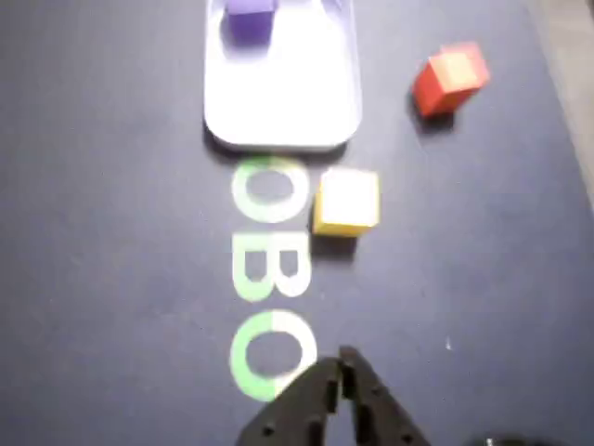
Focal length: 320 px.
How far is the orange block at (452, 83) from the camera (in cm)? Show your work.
True size ≈ 3.0 cm
Edge pixels: (430, 57), (466, 100)
Size in the image = √((466 − 430)² + (100 − 57)²) = 56 px
Depth = focal length × true size ÷ size in the image = 320 × 3.0 ÷ 56 = 17.1 cm
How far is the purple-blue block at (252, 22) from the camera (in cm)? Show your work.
True size ≈ 2.1 cm
Edge pixels: (228, 22), (272, 22)
Size in the image = 272 − 228 = 44 px
Depth = focal length × true size ÷ size in the image = 320 × 2.1 ÷ 44 = 15.3 cm
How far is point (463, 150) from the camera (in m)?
0.18
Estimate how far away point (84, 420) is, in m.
0.12
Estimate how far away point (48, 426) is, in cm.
12.2
